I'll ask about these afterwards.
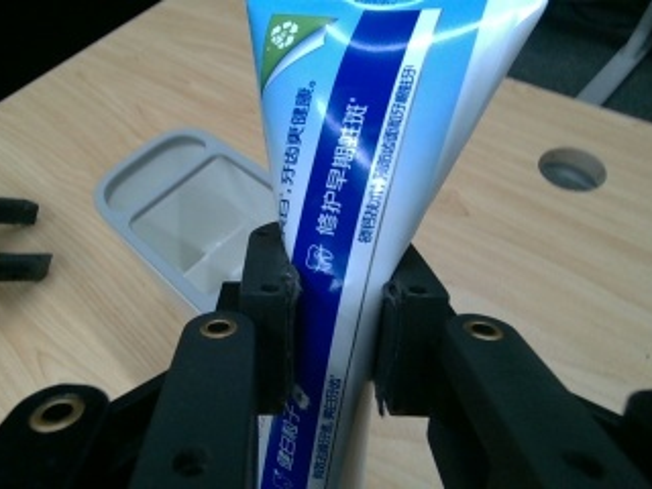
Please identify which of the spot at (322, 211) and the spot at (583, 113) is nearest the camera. The spot at (322, 211), I think.
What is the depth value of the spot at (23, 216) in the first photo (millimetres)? Estimated at 354 mm.
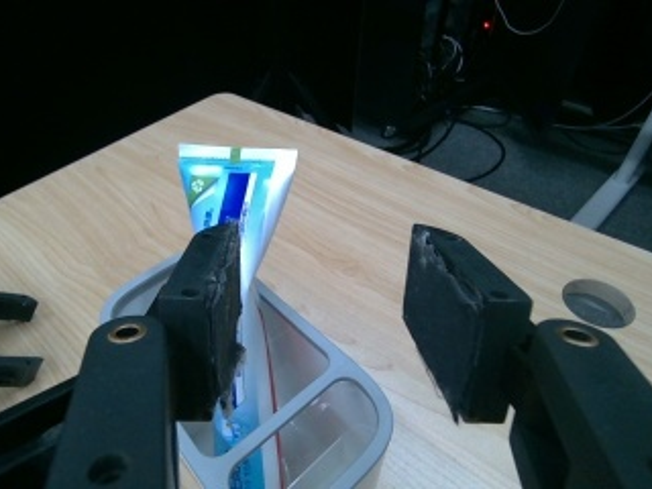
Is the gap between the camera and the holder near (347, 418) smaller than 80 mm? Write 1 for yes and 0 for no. 0
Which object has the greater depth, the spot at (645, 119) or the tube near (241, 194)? The spot at (645, 119), by depth.
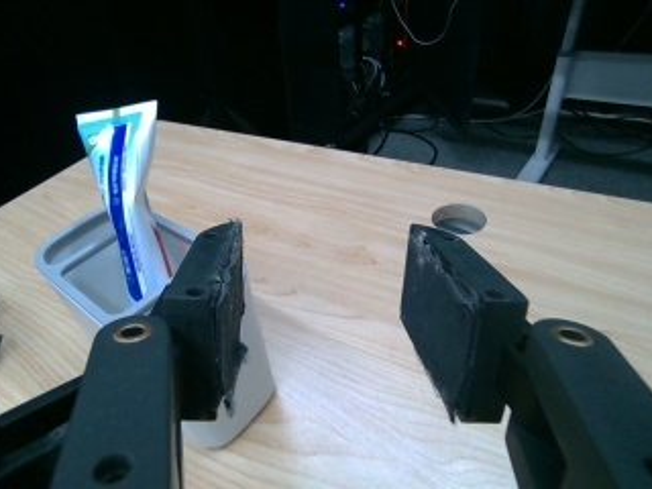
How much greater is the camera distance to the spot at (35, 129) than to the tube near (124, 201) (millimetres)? It's 795 mm farther away.
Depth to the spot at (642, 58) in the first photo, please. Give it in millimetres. It's 1487 mm away.
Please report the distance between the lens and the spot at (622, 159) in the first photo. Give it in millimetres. I'd estimate 382 mm.
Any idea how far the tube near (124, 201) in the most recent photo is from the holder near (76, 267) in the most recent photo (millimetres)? Roughly 63 mm.
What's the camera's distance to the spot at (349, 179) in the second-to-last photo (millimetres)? Roughly 487 mm.
